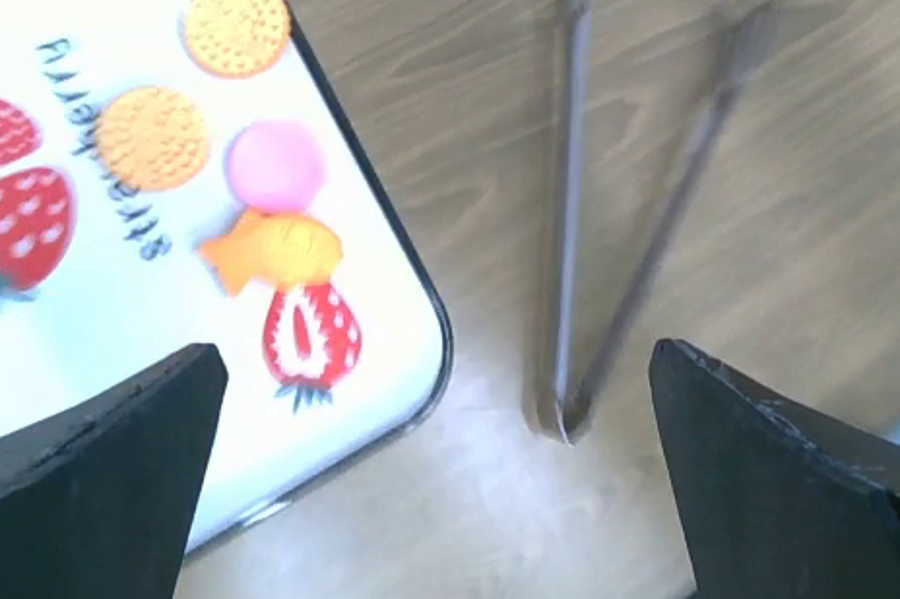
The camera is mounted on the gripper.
Cutting away the image from the bottom up, is the orange fish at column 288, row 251 gone before the pink disc?

yes

Which way, left or right, is the wrong direction to pan the camera to centre the orange fish?

right

